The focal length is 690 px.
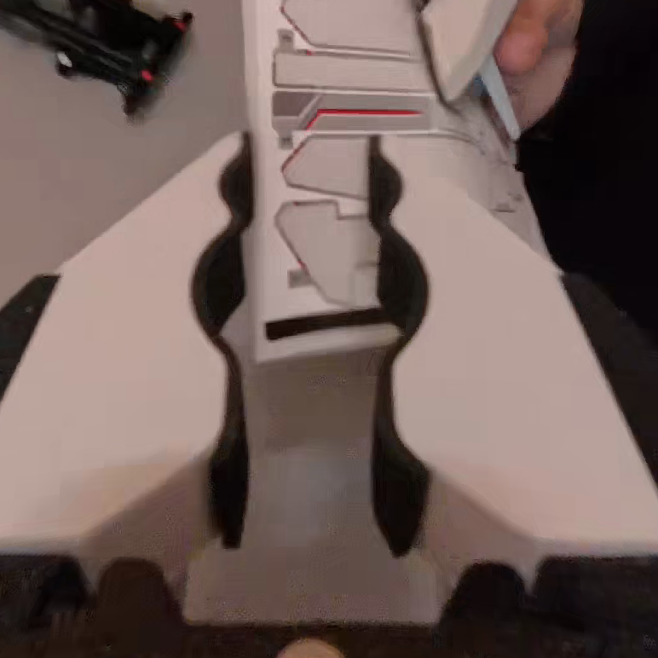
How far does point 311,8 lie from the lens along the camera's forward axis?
0.448ft

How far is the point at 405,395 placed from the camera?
0.081 metres

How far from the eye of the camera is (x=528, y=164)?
1.096 feet

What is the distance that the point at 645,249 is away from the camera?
0.264 m

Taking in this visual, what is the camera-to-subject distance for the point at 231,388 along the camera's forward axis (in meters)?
0.081

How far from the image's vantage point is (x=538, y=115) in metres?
0.295

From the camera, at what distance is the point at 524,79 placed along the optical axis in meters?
0.274

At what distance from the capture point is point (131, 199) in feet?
1.026
